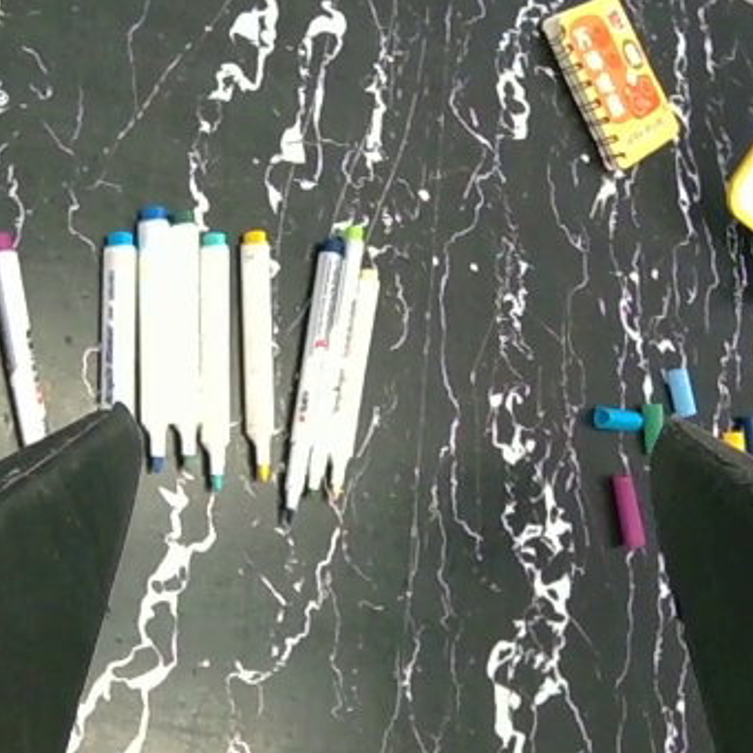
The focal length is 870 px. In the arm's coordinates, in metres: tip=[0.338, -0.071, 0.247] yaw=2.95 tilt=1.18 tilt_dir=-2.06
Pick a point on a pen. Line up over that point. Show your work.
Pen: at (330, 259)
Going straight down, the gripper lands at: (40, 471)
Offset right in the picture ≈ 0.120 m
Offset up in the picture ≈ 0.104 m
Picture right, in the arm's axes = (cos(yaw), sin(yaw)) = (cos(2.95), sin(2.95)) = (-0.982, 0.190)
Picture up, in the arm's axes = (-sin(yaw), cos(yaw)) = (-0.190, -0.982)
Move = offset right × picture right + offset up × picture up = 0.120 × (-0.982, 0.190) + 0.104 × (-0.190, -0.982) = (-0.138, -0.079) m
Target = tip + move = (0.338, -0.071) + (-0.138, -0.079) = (0.200, -0.150) m
Distance to move = √((-0.138)² + (-0.079)²) = 0.159 m
Lined up already (within 0.02 m)? 0.159 ≥ 0.02, so no
